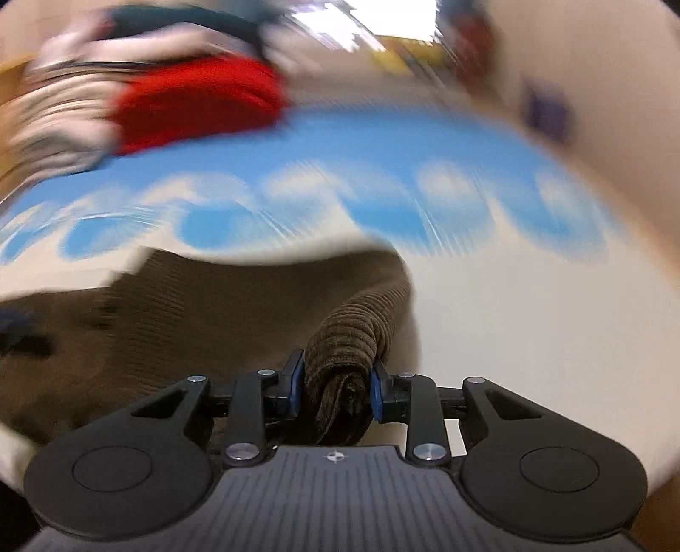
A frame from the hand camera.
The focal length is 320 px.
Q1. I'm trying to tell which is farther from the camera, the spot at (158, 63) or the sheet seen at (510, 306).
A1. The spot at (158, 63) is the farther one.

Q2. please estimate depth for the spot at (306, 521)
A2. 4.0 centimetres or so.

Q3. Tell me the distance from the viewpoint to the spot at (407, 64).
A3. Looks like 114.9 centimetres.

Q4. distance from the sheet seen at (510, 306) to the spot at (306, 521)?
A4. 36.5 centimetres or so.

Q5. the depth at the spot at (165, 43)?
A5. Close to 67.5 centimetres.

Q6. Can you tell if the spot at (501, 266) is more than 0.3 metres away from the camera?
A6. yes

